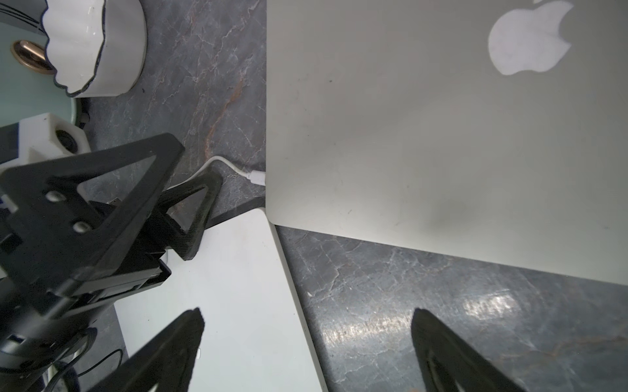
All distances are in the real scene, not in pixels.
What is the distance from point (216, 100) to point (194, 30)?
0.069 metres

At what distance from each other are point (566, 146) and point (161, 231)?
28.1 cm

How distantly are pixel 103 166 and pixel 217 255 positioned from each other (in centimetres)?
11.5

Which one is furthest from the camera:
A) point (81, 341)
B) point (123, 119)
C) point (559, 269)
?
point (123, 119)

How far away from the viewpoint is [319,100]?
6.08 inches

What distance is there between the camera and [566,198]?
10.6 centimetres

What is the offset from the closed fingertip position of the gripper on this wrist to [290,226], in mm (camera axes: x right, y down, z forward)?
(-15, -27, 79)

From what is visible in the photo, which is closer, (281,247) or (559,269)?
(559,269)

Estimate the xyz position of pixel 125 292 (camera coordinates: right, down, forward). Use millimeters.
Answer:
(-127, 64, 153)

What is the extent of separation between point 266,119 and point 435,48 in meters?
0.119

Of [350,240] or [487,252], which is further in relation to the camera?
[350,240]

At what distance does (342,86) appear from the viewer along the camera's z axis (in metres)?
0.146

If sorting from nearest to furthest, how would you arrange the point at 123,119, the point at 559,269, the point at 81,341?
1. the point at 559,269
2. the point at 81,341
3. the point at 123,119

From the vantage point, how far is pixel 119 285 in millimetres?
138

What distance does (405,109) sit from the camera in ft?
0.431

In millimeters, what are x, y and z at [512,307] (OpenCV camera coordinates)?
(120, 62, 129)

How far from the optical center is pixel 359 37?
13.9 cm

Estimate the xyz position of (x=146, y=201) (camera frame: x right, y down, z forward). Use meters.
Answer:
(-0.092, 0.003, 0.125)

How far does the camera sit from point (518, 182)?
0.113 m

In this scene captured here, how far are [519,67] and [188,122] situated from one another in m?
0.262

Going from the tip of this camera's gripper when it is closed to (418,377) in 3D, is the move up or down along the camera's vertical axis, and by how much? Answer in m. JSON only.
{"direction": "down", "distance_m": 0.070}

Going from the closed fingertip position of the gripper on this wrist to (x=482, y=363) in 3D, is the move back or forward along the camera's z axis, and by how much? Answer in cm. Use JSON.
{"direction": "back", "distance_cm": 3.1}

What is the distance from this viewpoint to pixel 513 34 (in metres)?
0.108

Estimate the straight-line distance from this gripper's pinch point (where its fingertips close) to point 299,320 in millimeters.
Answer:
96

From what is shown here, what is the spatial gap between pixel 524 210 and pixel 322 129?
0.121 metres

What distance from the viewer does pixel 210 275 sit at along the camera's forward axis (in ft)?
0.720
